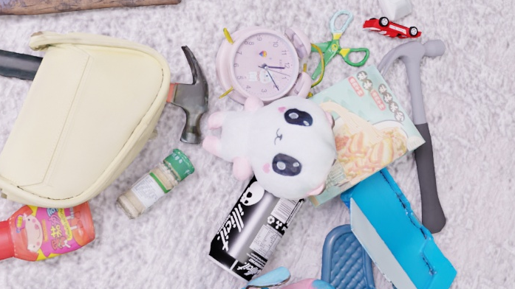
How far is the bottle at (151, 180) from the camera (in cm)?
91.4
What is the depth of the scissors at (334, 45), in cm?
104.0
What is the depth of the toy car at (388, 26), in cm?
106.5
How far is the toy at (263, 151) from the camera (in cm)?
90.3
